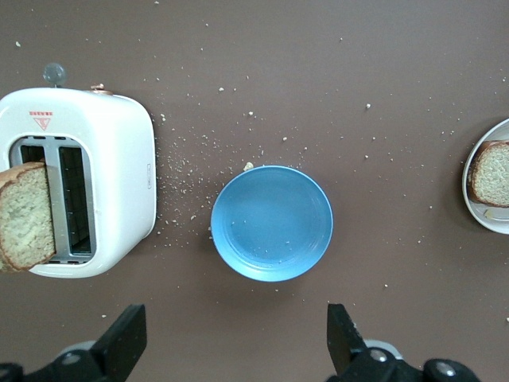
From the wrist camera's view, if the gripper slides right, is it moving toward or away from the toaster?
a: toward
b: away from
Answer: b
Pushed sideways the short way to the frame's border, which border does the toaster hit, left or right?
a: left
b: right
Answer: a
